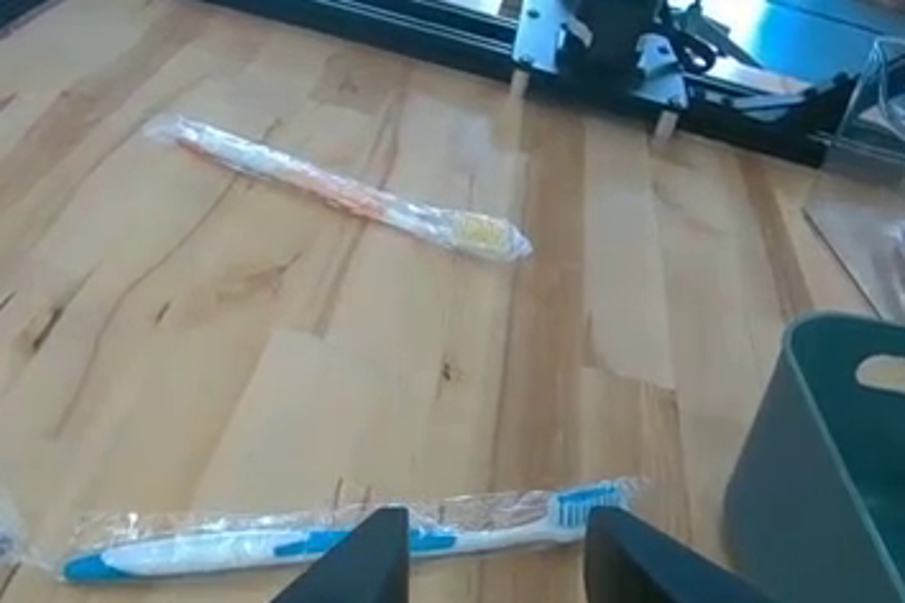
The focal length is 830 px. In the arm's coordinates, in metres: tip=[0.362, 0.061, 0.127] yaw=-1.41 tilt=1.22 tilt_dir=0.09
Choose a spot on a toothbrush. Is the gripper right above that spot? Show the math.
Toothbrush: pixel (205, 553)
Going straight down, the gripper lands: below the picture
Offset right in the picture ≈ -0.058 m
Offset up in the picture ≈ 0.087 m
Picture right, in the arm's axes = (cos(yaw), sin(yaw)) = (cos(-1.41), sin(-1.41)) = (0.160, -0.987)
Picture up, in the arm's axes = (-sin(yaw), cos(yaw)) = (0.987, 0.160)
Move = offset right × picture right + offset up × picture up = -0.058 × (0.160, -0.987) + 0.087 × (0.987, 0.160) = (0.077, 0.071) m
Target = tip + move = (0.362, 0.061) + (0.077, 0.071) = (0.439, 0.132) m
Length of the move = √(0.077² + 0.071²) = 0.105 m
Lined up (within 0.02 m)? 0.105 ≥ 0.02, so no
